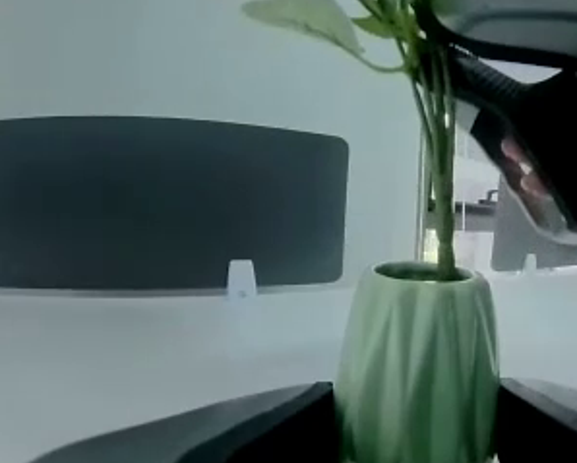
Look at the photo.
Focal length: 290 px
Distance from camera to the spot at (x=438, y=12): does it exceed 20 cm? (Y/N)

N

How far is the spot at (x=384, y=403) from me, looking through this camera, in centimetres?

6.5

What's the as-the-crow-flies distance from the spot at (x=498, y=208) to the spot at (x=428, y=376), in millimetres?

595

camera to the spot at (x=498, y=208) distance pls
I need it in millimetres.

496

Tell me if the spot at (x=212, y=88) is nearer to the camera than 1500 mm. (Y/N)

Y

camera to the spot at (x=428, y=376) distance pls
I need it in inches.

2.4

